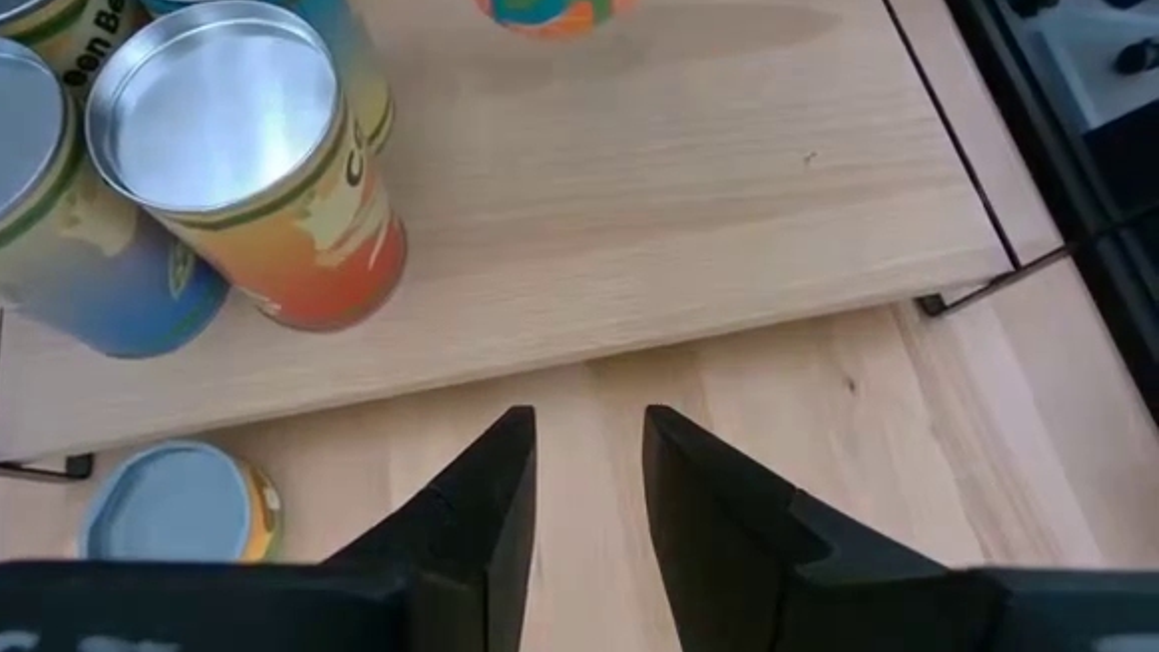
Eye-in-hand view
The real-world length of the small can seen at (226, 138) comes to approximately 4 in.
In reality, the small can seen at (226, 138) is 2 in wide.
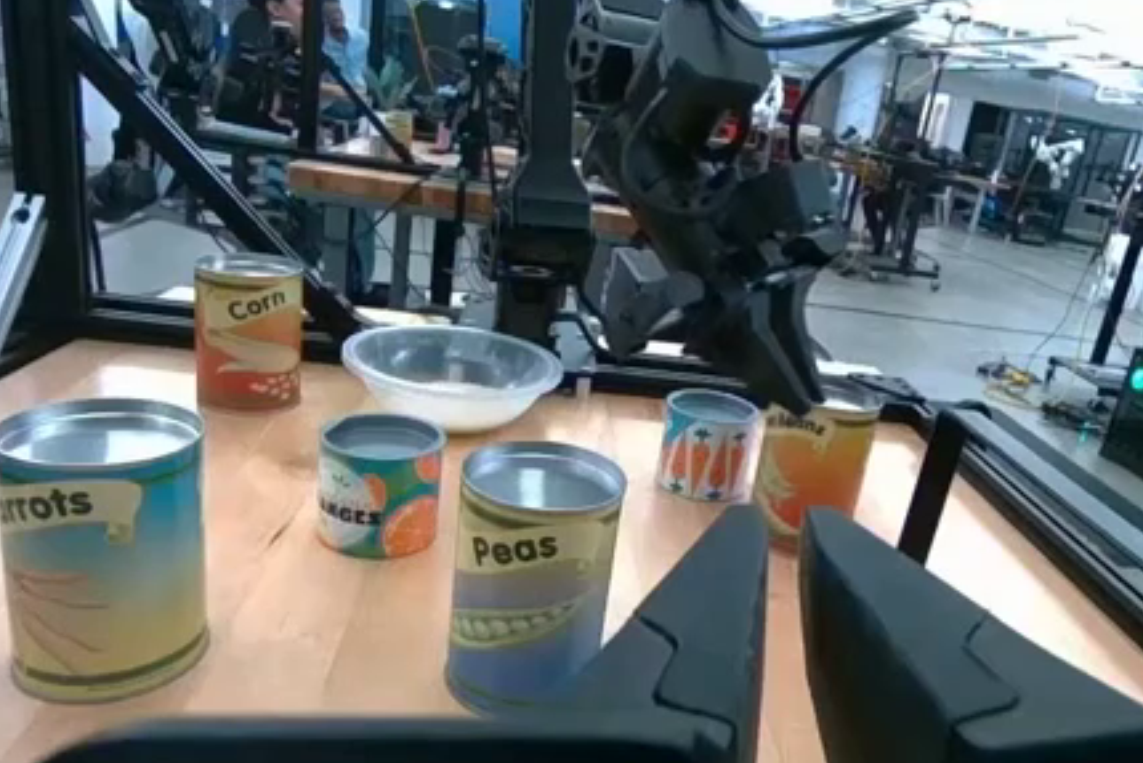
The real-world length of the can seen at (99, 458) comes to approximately 5 in.
